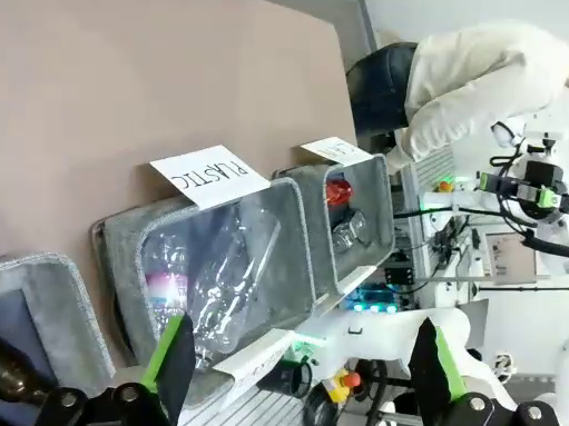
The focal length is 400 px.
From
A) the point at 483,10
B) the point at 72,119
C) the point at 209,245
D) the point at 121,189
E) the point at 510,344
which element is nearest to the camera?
the point at 72,119

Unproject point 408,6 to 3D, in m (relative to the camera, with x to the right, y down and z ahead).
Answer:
(1.054, -1.770, 3.031)

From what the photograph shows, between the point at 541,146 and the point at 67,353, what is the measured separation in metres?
0.737

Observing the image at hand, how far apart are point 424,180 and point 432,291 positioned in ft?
1.852

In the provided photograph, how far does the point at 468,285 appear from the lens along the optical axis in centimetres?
234.5

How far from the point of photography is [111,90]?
17.89 inches

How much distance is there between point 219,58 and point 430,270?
5.489ft

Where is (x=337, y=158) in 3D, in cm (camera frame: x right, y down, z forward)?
(9.7, -9.9, 72.3)

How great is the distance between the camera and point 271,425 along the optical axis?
86.4cm

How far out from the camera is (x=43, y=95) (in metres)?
0.380

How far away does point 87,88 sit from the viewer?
426 mm

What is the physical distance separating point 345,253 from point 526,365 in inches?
122.74

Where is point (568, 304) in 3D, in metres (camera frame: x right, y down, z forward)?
(2.220, 0.681, 2.549)

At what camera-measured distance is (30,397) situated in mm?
308

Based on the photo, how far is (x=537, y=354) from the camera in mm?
2833

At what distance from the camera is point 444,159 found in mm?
2186

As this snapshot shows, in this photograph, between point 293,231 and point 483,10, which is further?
point 483,10

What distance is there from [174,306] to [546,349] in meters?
3.438

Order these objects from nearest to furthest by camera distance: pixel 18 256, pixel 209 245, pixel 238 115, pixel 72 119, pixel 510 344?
1. pixel 18 256
2. pixel 72 119
3. pixel 209 245
4. pixel 238 115
5. pixel 510 344

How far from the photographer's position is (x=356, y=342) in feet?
2.866

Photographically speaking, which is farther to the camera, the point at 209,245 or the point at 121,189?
the point at 209,245

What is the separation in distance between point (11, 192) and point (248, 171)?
0.968 feet

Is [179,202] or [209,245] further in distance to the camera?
[209,245]
